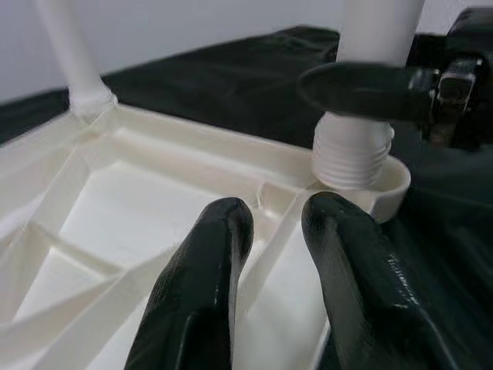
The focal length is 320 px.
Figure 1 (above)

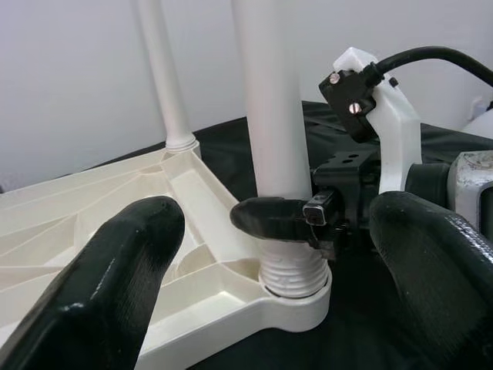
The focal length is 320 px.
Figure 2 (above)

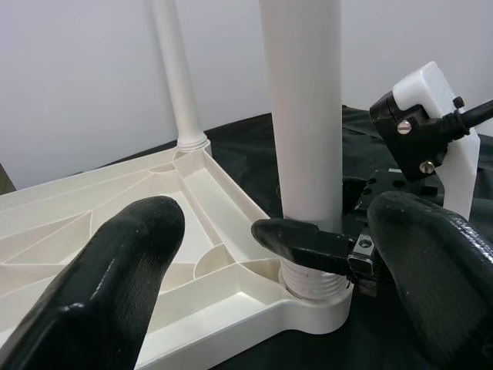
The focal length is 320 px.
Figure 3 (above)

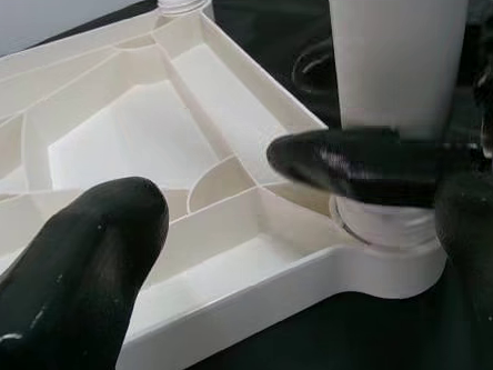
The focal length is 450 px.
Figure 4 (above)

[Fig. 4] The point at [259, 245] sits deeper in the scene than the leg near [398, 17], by 3.4 inches.
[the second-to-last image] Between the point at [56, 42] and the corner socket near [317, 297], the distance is 20.9 inches.
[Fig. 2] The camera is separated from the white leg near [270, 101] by 6.8 inches.
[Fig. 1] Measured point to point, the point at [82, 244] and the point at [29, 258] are 1.4 inches apart.
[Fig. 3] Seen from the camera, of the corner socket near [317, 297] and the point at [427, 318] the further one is the corner socket near [317, 297].
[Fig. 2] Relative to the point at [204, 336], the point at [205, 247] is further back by 2.6 inches.
